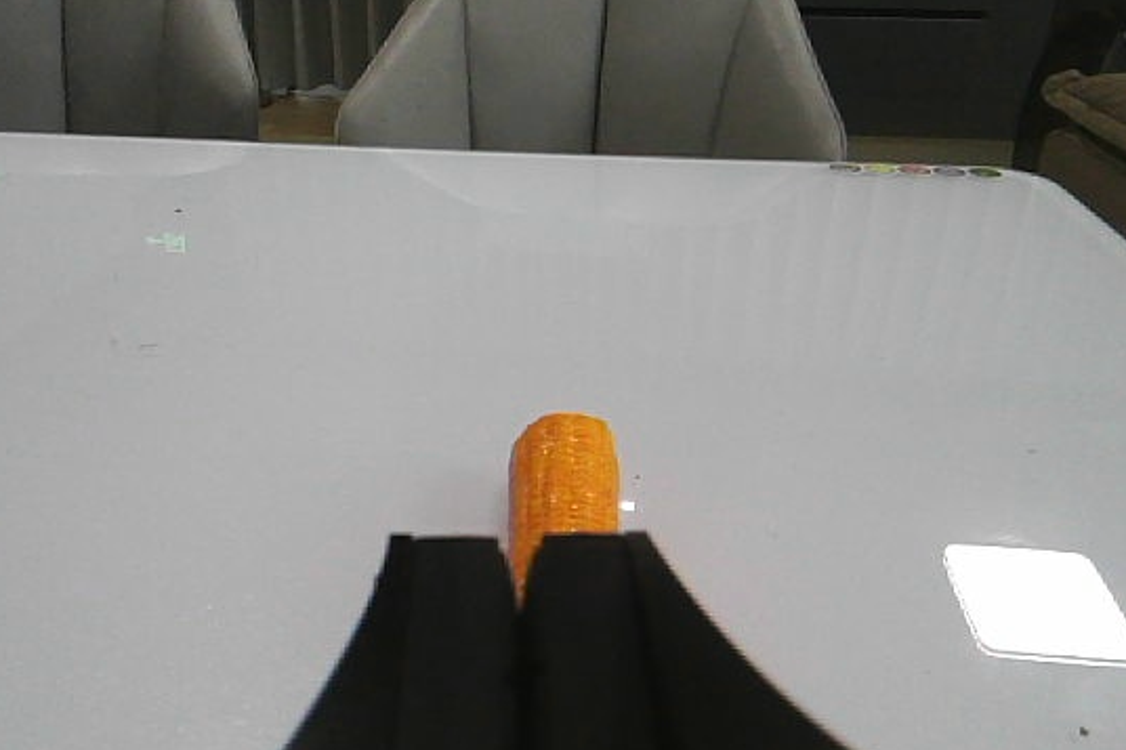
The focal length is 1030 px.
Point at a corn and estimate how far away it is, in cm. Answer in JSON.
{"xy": [561, 475], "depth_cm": 37.7}
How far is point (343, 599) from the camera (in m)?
0.380
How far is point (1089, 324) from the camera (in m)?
0.601
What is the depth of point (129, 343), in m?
0.562
